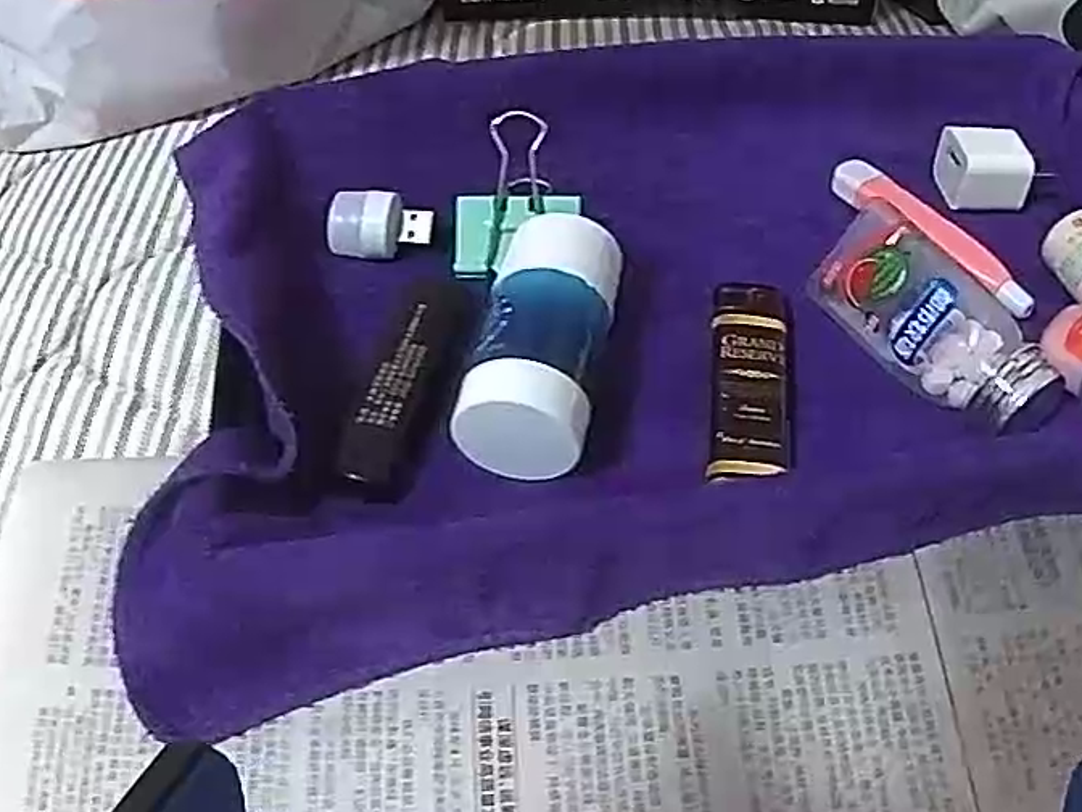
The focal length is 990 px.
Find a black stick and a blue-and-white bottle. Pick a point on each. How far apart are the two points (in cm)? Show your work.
Black stick: at (398, 389), depth: about 27.5 cm
Blue-and-white bottle: at (533, 342), depth: about 25.7 cm
Offset across the image: about 4.3 cm
Depth offset = 27.5 - 25.7 = 1.8 cm
Total distance = sqrt(offset across the image^2 + depth offset^2) = sqrt(4.3^2 + 1.8^2) = 4.7 cm
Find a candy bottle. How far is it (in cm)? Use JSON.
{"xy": [937, 326], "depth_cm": 27.6}
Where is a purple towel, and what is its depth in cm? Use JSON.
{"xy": [751, 513], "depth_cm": 23.5}
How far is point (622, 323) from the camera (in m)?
0.308
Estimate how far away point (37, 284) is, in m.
0.322
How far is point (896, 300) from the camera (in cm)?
28.4
